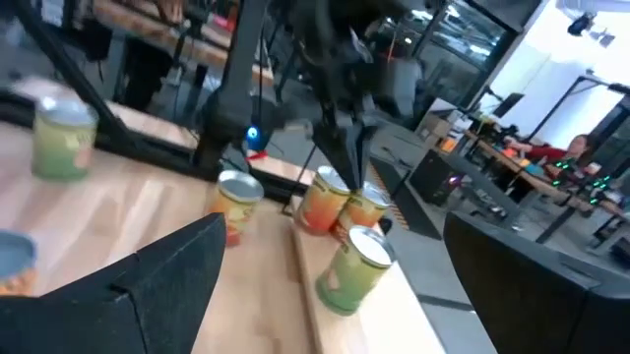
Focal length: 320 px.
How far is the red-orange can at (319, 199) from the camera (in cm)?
50.1
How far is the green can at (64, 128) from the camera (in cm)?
44.2
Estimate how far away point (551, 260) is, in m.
0.072
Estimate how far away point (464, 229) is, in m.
0.096
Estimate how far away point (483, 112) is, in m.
3.938
